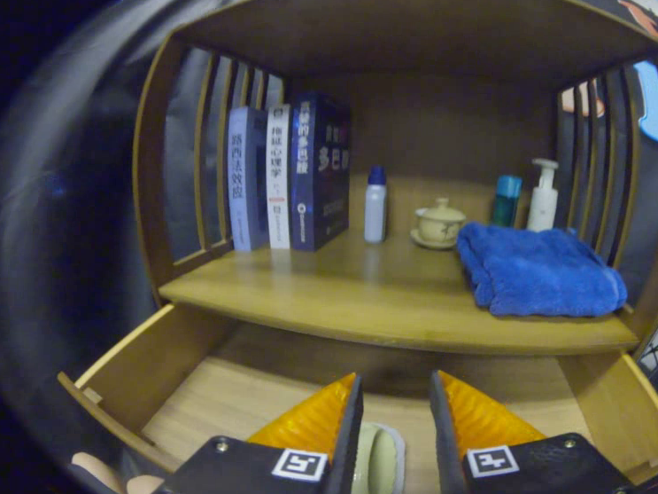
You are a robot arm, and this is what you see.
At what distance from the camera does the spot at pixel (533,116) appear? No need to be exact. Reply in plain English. The spot at pixel (533,116) sits 0.39 metres from the camera.
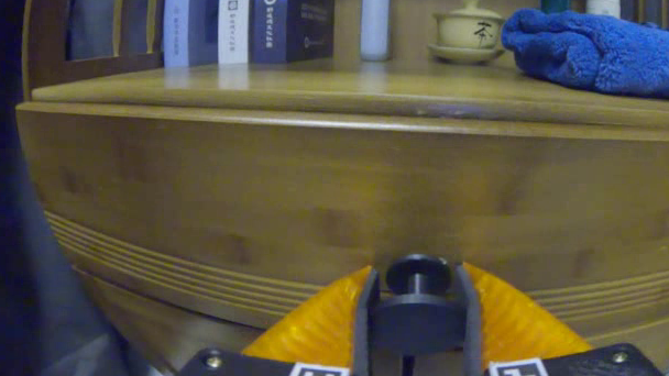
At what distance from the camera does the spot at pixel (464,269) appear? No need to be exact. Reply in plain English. The spot at pixel (464,269) sits 0.13 metres from the camera.
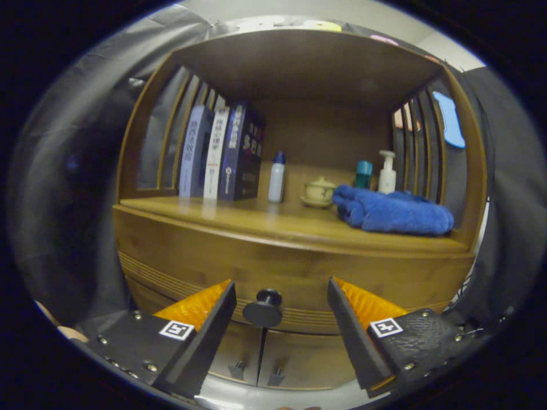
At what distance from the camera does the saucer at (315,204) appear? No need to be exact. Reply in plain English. The saucer at (315,204) sits 0.41 metres from the camera.
